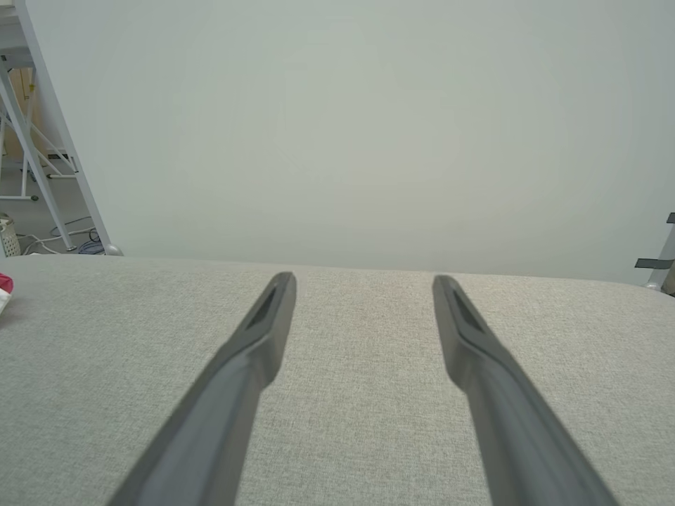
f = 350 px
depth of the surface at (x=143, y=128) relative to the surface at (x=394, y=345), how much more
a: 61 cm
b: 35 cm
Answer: b
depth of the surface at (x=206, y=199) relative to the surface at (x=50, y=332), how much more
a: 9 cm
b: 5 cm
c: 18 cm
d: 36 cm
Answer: d
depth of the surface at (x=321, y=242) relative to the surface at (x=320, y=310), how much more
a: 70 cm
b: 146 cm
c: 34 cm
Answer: c
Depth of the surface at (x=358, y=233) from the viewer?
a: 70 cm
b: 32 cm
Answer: a
